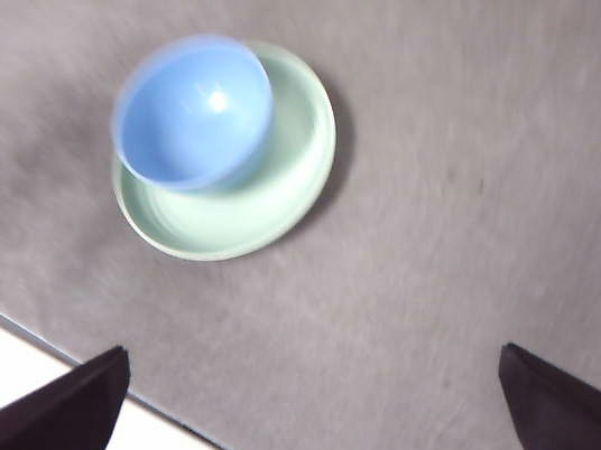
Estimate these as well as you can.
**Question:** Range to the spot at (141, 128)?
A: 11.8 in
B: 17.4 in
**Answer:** B: 17.4 in

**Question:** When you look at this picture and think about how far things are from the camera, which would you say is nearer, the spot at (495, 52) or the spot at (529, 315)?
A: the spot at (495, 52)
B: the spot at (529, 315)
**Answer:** B: the spot at (529, 315)

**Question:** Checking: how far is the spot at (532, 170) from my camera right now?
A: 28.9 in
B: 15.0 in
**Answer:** B: 15.0 in

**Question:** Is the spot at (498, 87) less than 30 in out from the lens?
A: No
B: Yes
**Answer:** B: Yes

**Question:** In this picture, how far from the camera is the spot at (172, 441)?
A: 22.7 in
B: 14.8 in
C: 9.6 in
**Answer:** B: 14.8 in

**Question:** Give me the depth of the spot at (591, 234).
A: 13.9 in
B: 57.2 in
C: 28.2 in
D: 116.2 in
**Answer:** A: 13.9 in

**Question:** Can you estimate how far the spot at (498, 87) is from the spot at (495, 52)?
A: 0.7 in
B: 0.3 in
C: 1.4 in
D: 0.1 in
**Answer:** C: 1.4 in

